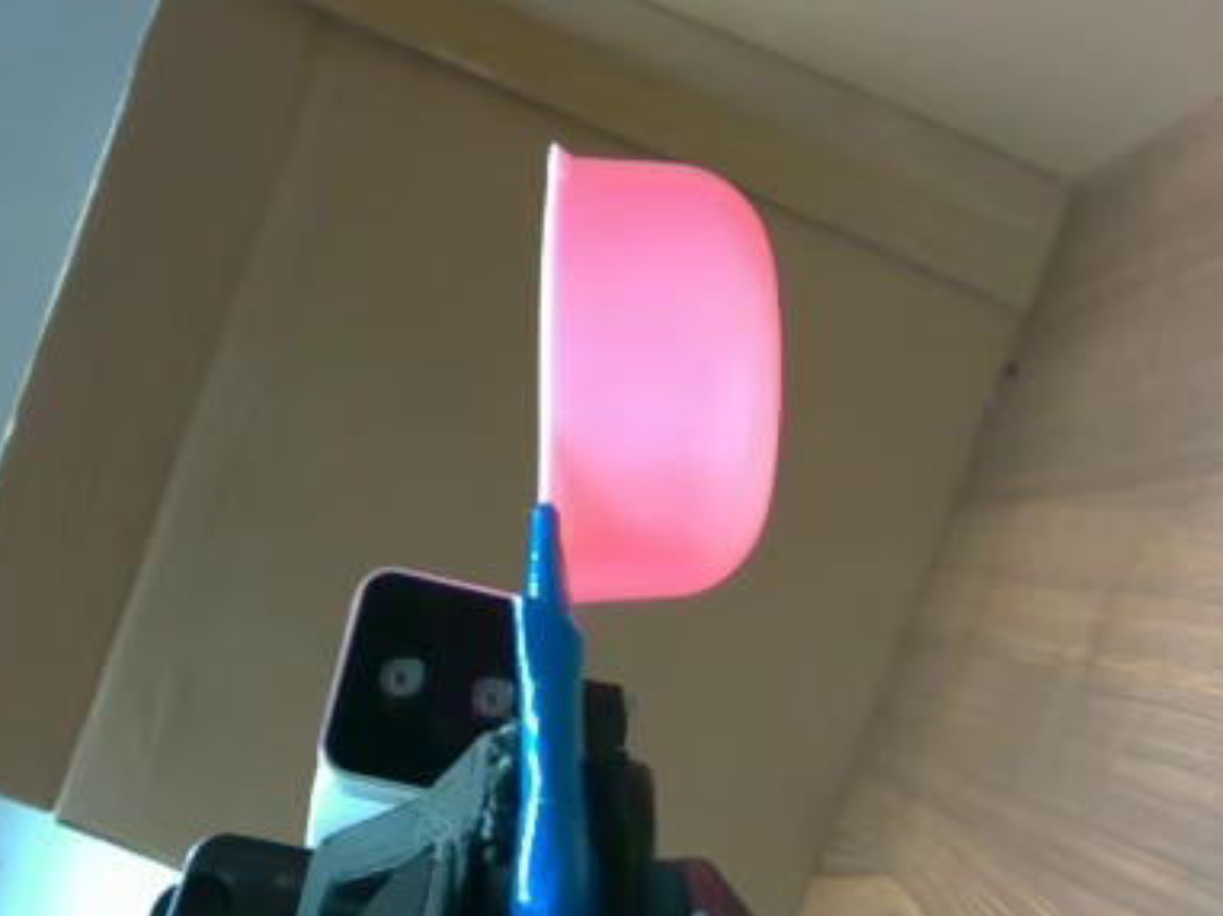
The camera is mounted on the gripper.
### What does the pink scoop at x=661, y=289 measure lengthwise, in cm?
about 5.7 cm

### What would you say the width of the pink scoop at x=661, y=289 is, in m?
about 0.032 m

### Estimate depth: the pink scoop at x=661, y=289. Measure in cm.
about 13.3 cm

